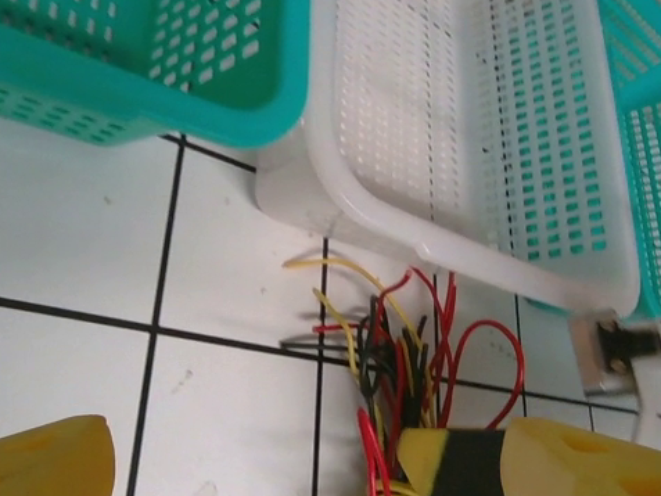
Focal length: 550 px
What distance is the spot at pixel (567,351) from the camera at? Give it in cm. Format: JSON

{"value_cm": 48.5}

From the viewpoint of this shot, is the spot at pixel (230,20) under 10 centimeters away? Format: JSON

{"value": false}

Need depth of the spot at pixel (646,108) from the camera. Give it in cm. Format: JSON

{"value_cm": 63.6}

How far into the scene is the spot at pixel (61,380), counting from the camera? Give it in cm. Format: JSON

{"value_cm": 22.1}

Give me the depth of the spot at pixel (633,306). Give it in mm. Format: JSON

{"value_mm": 338}

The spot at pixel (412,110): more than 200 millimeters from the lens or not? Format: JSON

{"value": true}

